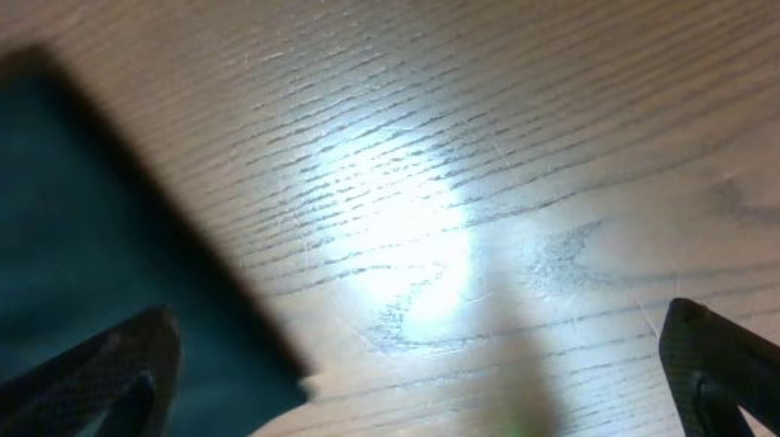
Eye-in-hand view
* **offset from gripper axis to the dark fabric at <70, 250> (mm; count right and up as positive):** [-168, -65]
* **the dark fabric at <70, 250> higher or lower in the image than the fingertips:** higher
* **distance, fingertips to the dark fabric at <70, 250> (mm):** 218
